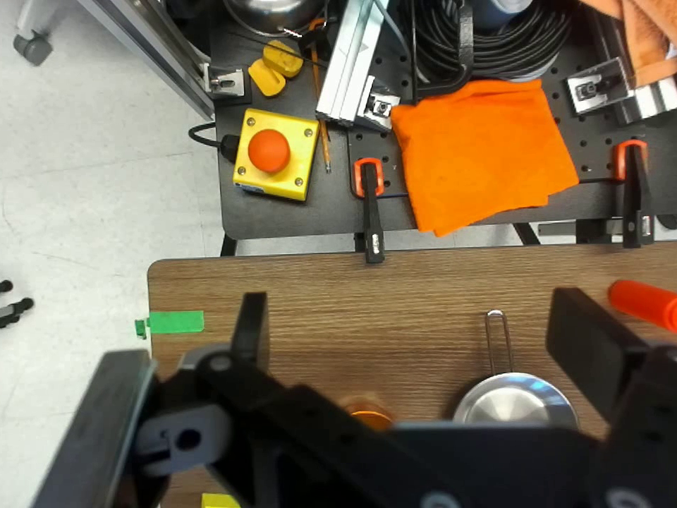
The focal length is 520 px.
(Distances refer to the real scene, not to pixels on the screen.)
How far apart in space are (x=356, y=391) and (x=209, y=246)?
0.77m

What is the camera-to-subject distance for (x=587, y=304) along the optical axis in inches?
5.76

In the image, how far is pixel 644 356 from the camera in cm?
12.8

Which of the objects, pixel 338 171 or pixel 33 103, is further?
pixel 33 103

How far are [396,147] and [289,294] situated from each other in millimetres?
193

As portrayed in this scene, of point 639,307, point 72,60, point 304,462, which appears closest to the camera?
point 304,462

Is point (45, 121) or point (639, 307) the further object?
point (45, 121)

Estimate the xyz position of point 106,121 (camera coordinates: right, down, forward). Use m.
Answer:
(-0.561, -0.319, 1.224)

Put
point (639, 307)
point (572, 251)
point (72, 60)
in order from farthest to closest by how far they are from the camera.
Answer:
point (72, 60)
point (572, 251)
point (639, 307)

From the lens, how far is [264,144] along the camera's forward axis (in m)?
0.46

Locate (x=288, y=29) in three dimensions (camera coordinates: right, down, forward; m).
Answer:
(-0.052, -0.230, 0.529)

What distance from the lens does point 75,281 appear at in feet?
4.10

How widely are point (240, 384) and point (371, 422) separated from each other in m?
0.48

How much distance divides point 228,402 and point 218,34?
1.698 feet

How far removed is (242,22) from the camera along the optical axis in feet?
1.75

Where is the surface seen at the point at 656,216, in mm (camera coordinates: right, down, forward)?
(328, -39, 549)

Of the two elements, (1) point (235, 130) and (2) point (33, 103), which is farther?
(2) point (33, 103)

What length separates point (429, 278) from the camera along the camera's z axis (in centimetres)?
56.0

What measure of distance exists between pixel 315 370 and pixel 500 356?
0.656 feet

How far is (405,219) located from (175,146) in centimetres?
84.8

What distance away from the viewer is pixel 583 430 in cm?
57.0

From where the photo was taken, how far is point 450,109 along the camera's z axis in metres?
0.52

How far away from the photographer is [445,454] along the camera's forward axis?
0.09 m
